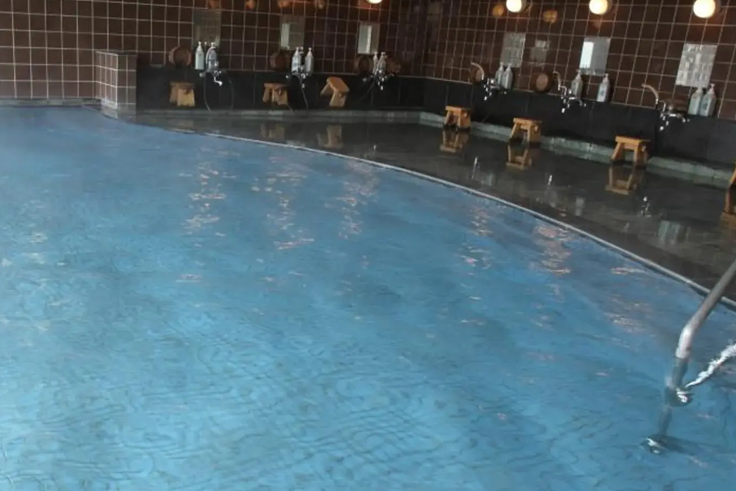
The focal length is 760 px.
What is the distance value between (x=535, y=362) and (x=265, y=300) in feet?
4.42

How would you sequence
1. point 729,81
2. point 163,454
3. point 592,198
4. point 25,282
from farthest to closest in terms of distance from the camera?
1. point 729,81
2. point 592,198
3. point 25,282
4. point 163,454

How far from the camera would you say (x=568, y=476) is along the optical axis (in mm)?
2720

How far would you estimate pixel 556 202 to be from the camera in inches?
245

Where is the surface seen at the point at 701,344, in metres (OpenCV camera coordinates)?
(1.55, 0.48, 3.83)

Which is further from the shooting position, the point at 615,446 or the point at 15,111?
the point at 15,111

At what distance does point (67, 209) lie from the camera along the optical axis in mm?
5098

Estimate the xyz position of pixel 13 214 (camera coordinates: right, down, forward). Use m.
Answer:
(-2.37, -0.21, 4.85)

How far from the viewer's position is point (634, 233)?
5.46 meters

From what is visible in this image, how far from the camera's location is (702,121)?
8.38 m

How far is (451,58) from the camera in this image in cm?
1121

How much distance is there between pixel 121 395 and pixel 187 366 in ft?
1.18

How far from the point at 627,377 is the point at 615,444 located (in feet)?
1.97

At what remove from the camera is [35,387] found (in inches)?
110

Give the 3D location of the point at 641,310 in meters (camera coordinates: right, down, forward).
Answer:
(1.41, 0.36, 4.23)

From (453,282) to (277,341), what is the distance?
135 cm

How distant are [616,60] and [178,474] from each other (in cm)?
809

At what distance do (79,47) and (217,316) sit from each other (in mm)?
6686

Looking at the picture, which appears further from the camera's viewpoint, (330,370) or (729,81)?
(729,81)

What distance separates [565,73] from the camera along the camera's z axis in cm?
976

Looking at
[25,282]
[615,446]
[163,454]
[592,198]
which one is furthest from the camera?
[592,198]

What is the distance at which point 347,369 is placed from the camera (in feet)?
10.7

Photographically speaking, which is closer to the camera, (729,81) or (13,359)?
(13,359)
